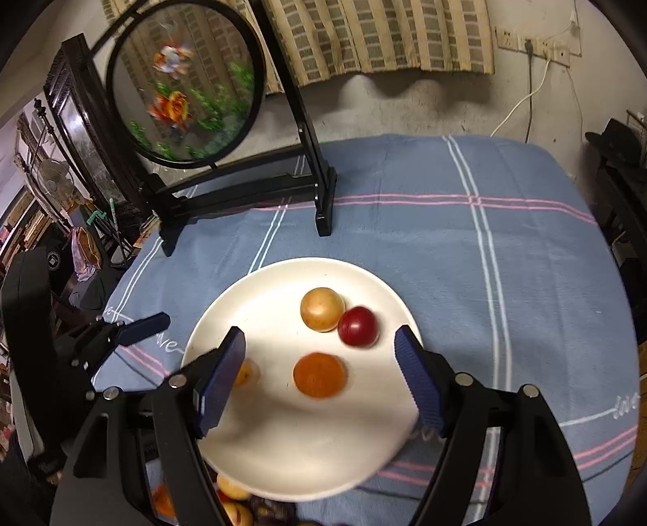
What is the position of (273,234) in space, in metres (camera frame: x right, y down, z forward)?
(-0.078, -0.045, 0.389)

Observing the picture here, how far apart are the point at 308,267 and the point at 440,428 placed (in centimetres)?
23.9

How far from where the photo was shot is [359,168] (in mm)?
421

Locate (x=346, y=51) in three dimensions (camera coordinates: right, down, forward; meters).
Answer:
(0.080, -0.714, 0.626)

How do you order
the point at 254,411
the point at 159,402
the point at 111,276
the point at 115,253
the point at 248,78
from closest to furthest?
the point at 159,402 → the point at 254,411 → the point at 248,78 → the point at 111,276 → the point at 115,253

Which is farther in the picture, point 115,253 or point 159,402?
point 115,253

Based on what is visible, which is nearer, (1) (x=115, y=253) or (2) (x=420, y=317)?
(2) (x=420, y=317)

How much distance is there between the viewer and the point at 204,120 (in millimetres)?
301

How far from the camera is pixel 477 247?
0.256 metres

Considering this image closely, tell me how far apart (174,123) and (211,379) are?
0.397m

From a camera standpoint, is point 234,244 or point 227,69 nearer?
point 227,69

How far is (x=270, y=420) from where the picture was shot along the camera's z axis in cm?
21.0

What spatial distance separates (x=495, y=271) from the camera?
23.1 centimetres

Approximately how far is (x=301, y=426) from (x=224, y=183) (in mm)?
524

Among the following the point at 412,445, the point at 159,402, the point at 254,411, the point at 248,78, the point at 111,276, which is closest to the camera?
the point at 159,402

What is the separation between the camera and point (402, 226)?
12.37 inches

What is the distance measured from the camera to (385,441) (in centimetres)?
16.1

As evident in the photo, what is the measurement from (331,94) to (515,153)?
28.46 inches

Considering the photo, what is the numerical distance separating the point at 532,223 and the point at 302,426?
36.1cm

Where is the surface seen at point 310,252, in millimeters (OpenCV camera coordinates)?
(-18, -14, 349)

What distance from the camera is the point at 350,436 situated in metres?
0.183

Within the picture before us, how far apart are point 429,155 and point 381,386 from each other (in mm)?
371

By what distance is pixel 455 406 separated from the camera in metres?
0.065
